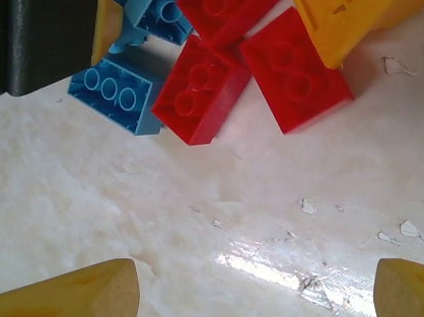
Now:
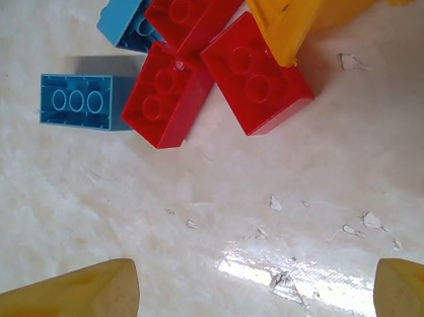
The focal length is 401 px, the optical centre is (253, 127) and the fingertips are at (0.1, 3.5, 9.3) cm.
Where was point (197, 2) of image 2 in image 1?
out of view
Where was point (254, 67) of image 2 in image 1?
[295, 64]
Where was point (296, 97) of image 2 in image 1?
[338, 99]
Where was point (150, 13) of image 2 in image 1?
[183, 3]
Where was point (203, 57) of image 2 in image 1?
[242, 52]
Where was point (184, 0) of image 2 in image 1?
out of view
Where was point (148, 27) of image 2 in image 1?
[174, 14]
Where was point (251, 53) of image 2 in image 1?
[292, 50]
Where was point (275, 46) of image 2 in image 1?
[324, 48]
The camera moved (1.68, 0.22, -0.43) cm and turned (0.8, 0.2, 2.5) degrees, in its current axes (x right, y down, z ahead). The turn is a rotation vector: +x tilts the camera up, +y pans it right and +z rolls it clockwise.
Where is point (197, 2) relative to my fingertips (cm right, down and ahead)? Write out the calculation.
Same point in image 1: out of view, so can't triangulate
Estimated depth ~ 19.5 cm
Right of the camera = (x - centre x) * depth / focal length = (197 - 253) * 19.5 / 401 = -2.7 cm
Down from the camera = (y - centre y) * depth / focal length = (2 - 127) * 19.5 / 401 = -6.1 cm
Offset = (right, down, depth) - fingertips = (-2.7, -6.1, 19.5) - (0.1, 3.5, 9.3) = (-2.8, -9.6, 10.2) cm
Is that point where the fingertips would close? no
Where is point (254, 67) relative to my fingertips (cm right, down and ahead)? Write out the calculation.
Same point in image 1: (295, 64)
Lens distortion: small
Corrected for the turn = (295, 64) rotated by (-0.8, -0.2, -2.5) degrees = (291, 68)
Shift in x = 291 - 254 = 37 px
Pixels from centre = 291 - 253 = 38 px
Depth = (focal length * move right - pixels from centre * move ahead) / shift = (401 * 1.68 - 38 * (-0.43)) / 37 = (673.68 - (-16.34)) / 37 = 690.02 / 37 = 18.6 cm
Right of the camera = (x - centre x) * depth / focal length = (254 - 253) * 18.6 / 401 = 0.0 cm
Down from the camera = (y - centre y) * depth / focal length = (67 - 127) * 18.6 / 401 = -2.8 cm
Offset = (right, down, depth) - fingertips = (0.0, -2.8, 18.6) - (0.1, 3.5, 9.3) = (-0.1, -6.3, 9.3) cm
Is that point where the fingertips would close? no
